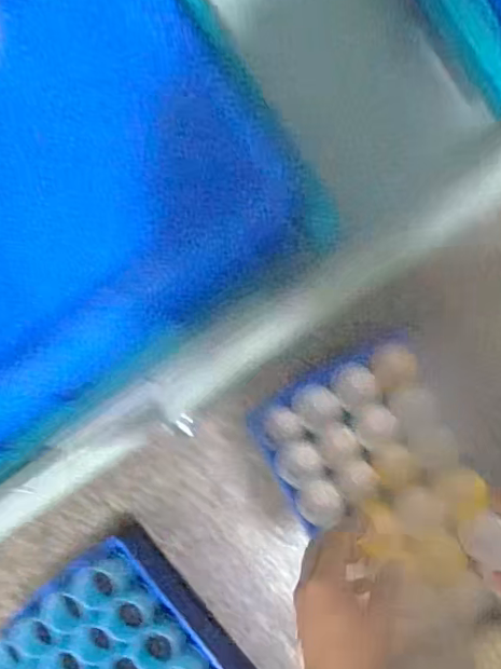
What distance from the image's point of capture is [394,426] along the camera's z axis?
34.72 inches

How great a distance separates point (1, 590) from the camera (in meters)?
1.009

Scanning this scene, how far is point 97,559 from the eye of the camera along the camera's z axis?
871 millimetres

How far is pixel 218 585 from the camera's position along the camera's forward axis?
0.971 meters

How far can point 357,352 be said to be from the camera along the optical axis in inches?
34.97

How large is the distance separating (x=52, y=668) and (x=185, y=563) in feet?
0.833

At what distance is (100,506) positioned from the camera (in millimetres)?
994

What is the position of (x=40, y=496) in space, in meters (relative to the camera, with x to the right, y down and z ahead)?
(-0.331, 0.261, 0.960)

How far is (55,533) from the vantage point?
3.269 feet

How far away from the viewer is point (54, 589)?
34.09 inches

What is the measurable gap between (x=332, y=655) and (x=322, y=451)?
51.4 centimetres

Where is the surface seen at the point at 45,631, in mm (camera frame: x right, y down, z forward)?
(-300, 436, 851)

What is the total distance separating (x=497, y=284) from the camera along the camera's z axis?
2.974 feet

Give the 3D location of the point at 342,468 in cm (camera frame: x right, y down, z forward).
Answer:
(13.4, 20.0, 87.3)
